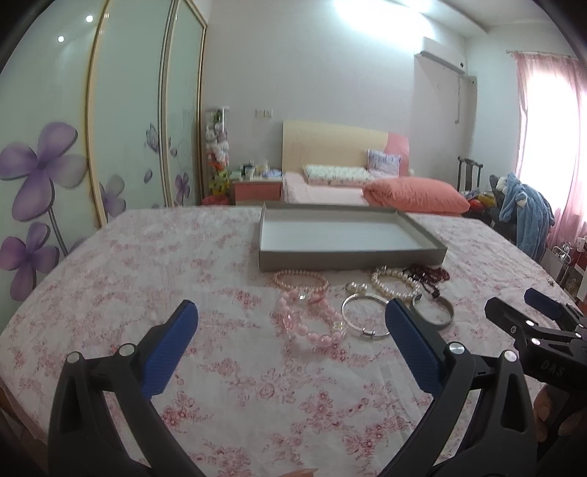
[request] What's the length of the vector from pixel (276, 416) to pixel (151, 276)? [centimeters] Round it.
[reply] 26 centimeters
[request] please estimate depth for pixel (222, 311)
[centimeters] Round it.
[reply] 24 centimeters
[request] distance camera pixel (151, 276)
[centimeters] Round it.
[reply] 28 centimeters
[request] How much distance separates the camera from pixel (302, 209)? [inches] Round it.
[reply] 19 inches
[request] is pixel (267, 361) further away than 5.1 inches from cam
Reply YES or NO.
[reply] YES
